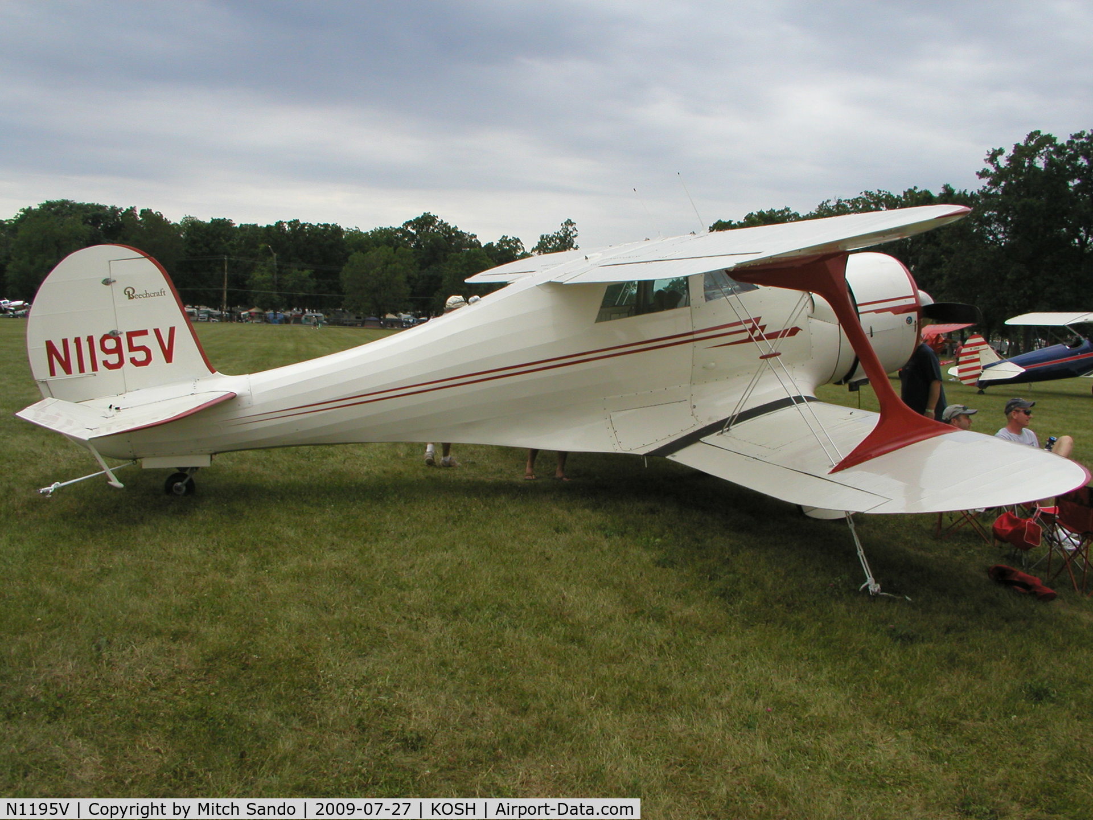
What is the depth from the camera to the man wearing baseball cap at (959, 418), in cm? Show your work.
Edges: (943, 410), (972, 421)
True size parallel to the image plane: about 27.4 cm
Apparent size = sqrt((972 - 943)^2 + (421 - 410)^2) = 31 px
Focal length: about 680 px
Distance = focal length * true size / apparent size = 680 * 27.4 / 31 = 601.0 cm
